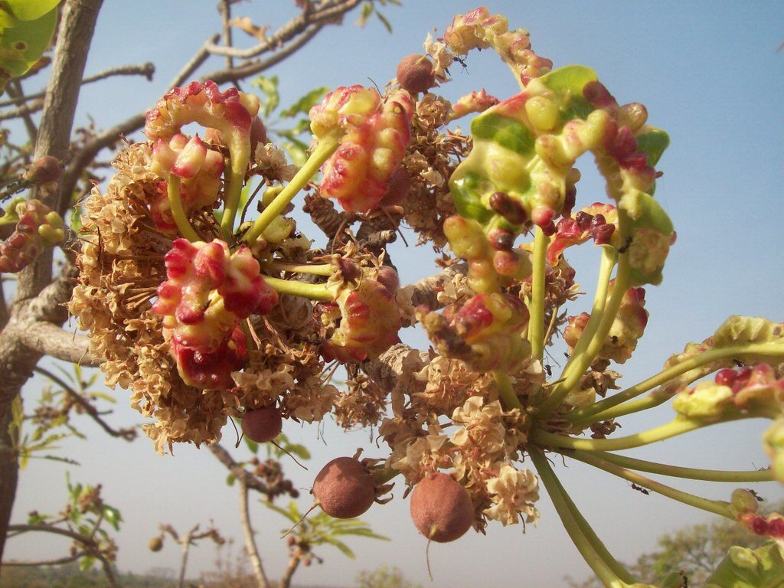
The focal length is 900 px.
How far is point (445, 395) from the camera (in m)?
0.228
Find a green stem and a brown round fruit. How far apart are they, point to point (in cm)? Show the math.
Green stem: pixel (679, 469), depth ≈ 22.7 cm
Brown round fruit: pixel (442, 508), depth ≈ 20.8 cm
Gap in the image plane ≈ 6.1 cm
Depth gap = 22.7 − 20.8 = 1.9 cm
Straight-line distance = √(gap in the image plane² + depth gap²) = √(6.1² + 1.9²) = 6.4 cm
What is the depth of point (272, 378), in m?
0.224
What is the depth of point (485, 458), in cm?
22.1
